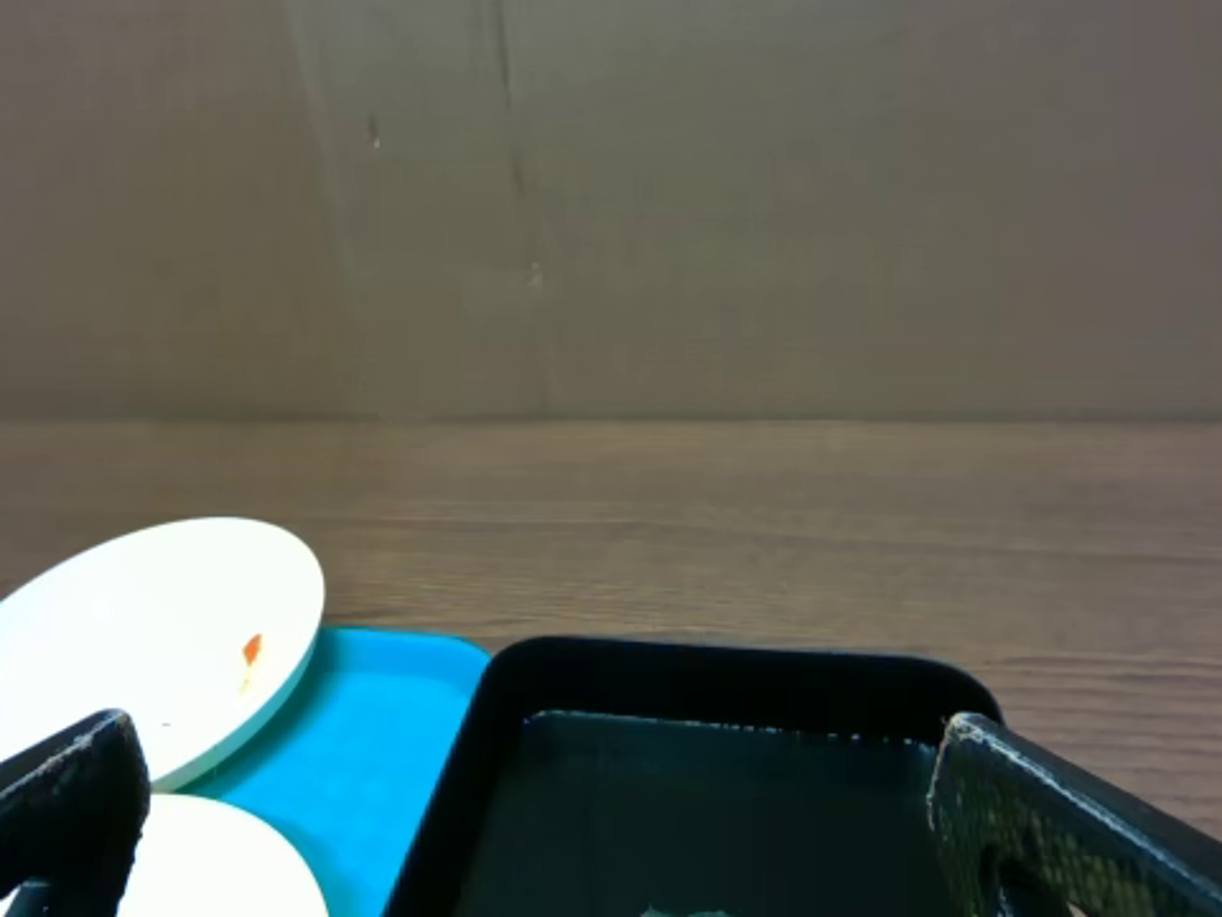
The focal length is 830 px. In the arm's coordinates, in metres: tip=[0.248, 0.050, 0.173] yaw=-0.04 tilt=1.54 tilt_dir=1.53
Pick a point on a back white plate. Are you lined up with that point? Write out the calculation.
Back white plate: pixel (110, 650)
Spot straight below the gripper: below the image
Gap right in the image ≈ -0.236 m
Gap up in the image ≈ 0.258 m
Image right, in the arm's axes = (cos(yaw), sin(yaw)) = (cos(-0.04), sin(-0.04)) = (0.999, -0.040)
Image up, in the arm's axes = (-sin(yaw), cos(yaw)) = (0.040, 0.999)
Move = gap right × image right + gap up × image up = -0.236 × (0.999, -0.040) + 0.258 × (0.040, 0.999) = (-0.225, 0.267) m
Target = tip + move = (0.248, 0.050) + (-0.225, 0.267) = (0.023, 0.317) m
Length of the move = √((-0.225)² + 0.267²) = 0.349 m
Lined up (within 0.02 m)? 0.349 ≥ 0.02, so no
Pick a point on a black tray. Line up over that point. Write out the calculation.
Black tray: pixel (721, 691)
Spot straight below the gripper: below the image
Gap right in the image ≈ 0.057 m
Gap up in the image ≈ 0.184 m
Image right, in the arm's axes = (cos(yaw), sin(yaw)) = (cos(-0.04), sin(-0.04)) = (0.999, -0.040)
Image up, in the arm's axes = (-sin(yaw), cos(yaw)) = (0.040, 0.999)
Move = gap right × image right + gap up × image up = 0.057 × (0.999, -0.040) + 0.184 × (0.040, 0.999) = (0.064, 0.182) m
Target = tip + move = (0.248, 0.050) + (0.064, 0.182) = (0.312, 0.232) m
Length of the move = √(0.064² + 0.182²) = 0.193 m
Lined up already (within 0.02 m)? 0.193 ≥ 0.02, so no
